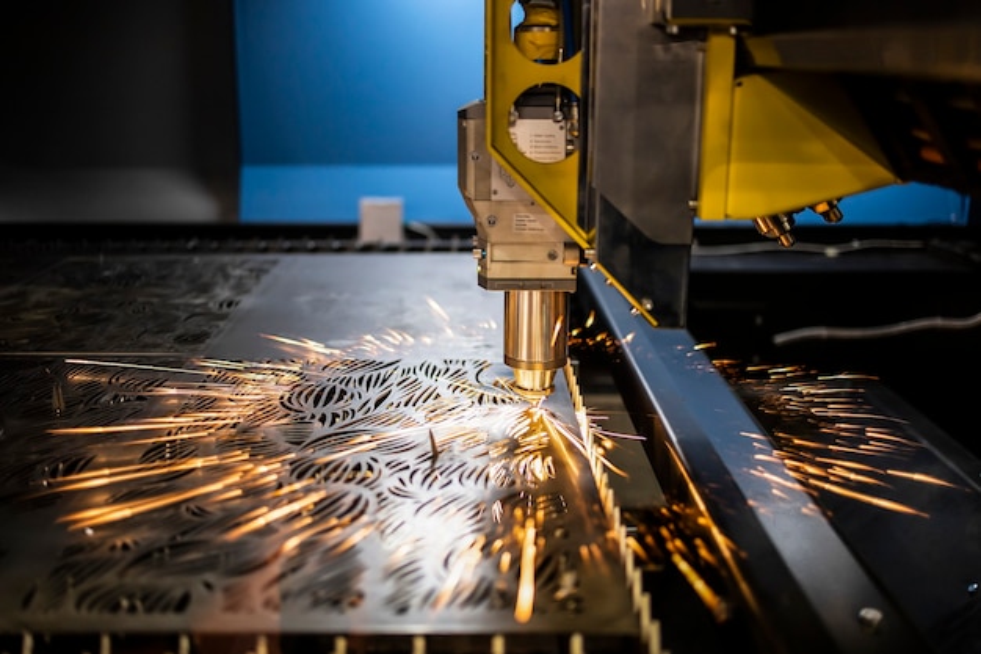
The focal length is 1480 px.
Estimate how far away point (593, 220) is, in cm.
150.9
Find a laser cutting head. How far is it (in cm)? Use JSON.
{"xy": [517, 257], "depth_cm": 158.0}
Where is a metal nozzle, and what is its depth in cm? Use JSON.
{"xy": [535, 336], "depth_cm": 163.3}
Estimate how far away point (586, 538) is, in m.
1.39
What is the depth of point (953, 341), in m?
2.40
